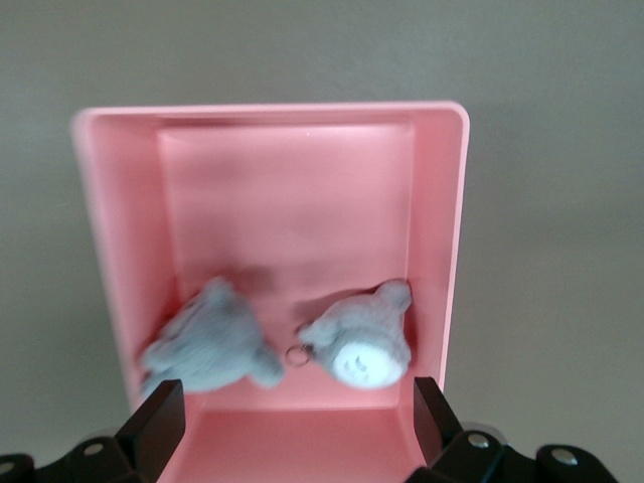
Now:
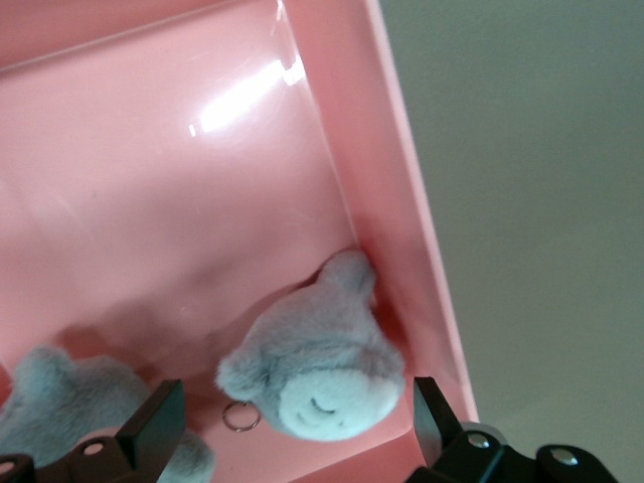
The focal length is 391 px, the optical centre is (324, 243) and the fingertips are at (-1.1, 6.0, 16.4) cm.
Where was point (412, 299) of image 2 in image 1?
[428, 324]
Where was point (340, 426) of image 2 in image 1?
[366, 377]
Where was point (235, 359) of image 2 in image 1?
[323, 322]
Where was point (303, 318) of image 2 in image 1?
[365, 312]
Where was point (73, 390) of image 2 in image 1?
[229, 308]
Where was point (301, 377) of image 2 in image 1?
[355, 344]
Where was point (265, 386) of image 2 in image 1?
[333, 342]
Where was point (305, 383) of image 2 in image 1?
[356, 348]
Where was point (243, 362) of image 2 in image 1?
[327, 325]
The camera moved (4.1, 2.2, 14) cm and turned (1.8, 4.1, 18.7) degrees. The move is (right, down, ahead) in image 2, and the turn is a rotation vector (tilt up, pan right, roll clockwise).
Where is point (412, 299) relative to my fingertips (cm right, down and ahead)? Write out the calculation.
In image 1: (428, 324)
Lens distortion: small, but there's too little parallax to triangulate reliably
Depth ≈ 20.3 cm
Right of the camera = (x − centre x) × depth ÷ focal length = (412 − 324) × 20.3 ÷ 391 = 4.6 cm
Down from the camera = (y − centre y) × depth ÷ focal length = (299 − 243) × 20.3 ÷ 391 = 2.9 cm
From the fingertips = (right, down, depth) − fingertips = (4.6, 2.9, 20.3) − (-1.1, 6.0, 16.4) = (5.7, -3.1, 3.9) cm
Between the fingers? no
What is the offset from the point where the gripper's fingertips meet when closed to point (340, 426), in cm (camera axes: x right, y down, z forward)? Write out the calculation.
In image 1: (366, 377)
Lens distortion: small
With the camera's turn undone = (366, 377) rotated by (-1.8, -4.1, -18.7) degrees = (381, 373)
Shift in y = 373 − 426 = -53 px
Pixels from centre = 373 − 243 = 130 px
Depth = (focal length × move down − pixels from centre × move ahead) ÷ shift = (391 × 2.2 − 130 × 14) ÷ (-53) = (860.2 − 1820) ÷ (-53) = -959.8 ÷ (-53) = 18.1 cm
Right of the camera = (x − centre x) × depth ÷ focal length = (340 − 324) × 18.1 ÷ 391 = 0.7 cm
Down from the camera = (y − centre y) × depth ÷ focal length = (426 − 243) × 18.1 ÷ 391 = 8.5 cm
From the fingertips = (right, down, depth) − fingertips = (0.7, 8.5, 18.1) − (-1.1, 6.0, 16.4) = (1.8, 2.5, 1.7) cm
Between the fingers? no
